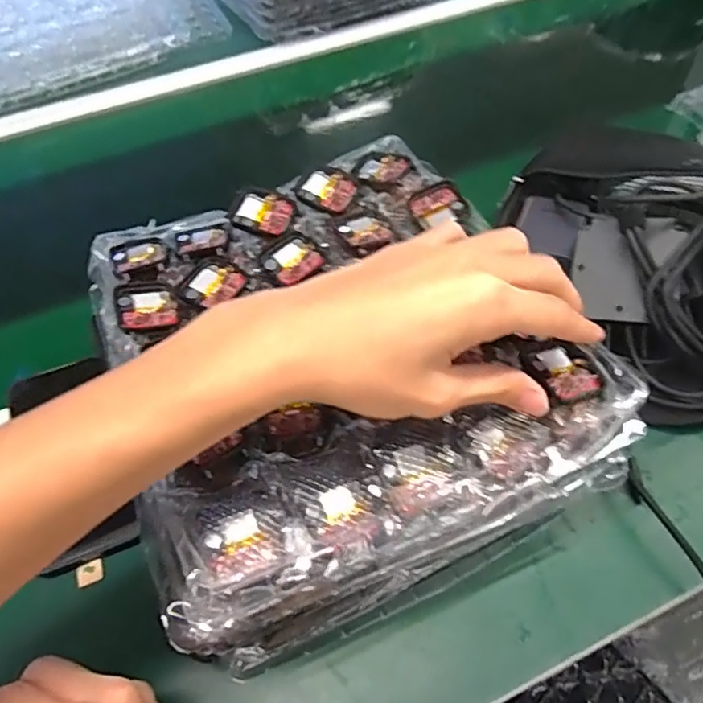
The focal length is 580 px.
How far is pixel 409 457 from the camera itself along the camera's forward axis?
0.32 metres

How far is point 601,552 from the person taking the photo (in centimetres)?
37.8

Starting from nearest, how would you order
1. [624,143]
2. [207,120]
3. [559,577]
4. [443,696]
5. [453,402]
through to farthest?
[453,402]
[443,696]
[559,577]
[624,143]
[207,120]

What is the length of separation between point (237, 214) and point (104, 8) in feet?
1.83

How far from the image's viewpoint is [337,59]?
87.5cm

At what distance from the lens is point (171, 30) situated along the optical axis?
794mm

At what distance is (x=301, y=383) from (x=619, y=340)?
29.2 centimetres

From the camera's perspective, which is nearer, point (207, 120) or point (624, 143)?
point (624, 143)

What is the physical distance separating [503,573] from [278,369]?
0.759 feet

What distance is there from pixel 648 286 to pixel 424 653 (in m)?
0.28

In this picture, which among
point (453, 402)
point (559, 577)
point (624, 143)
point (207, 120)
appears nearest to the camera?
point (453, 402)

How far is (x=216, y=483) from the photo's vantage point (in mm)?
296

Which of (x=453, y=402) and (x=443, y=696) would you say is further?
(x=443, y=696)

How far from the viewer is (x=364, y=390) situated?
253mm

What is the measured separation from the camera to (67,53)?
749mm

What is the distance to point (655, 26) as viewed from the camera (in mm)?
1153

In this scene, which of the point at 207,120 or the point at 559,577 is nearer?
the point at 559,577

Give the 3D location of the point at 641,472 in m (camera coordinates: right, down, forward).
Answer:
(0.207, 0.088, 0.404)

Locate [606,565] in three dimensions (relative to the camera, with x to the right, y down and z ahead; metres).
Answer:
(0.169, 0.142, 0.372)

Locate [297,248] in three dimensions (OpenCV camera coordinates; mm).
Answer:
(-36, -68, 403)

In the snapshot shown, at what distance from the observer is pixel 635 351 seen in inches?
16.66

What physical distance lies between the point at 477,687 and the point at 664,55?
1290mm
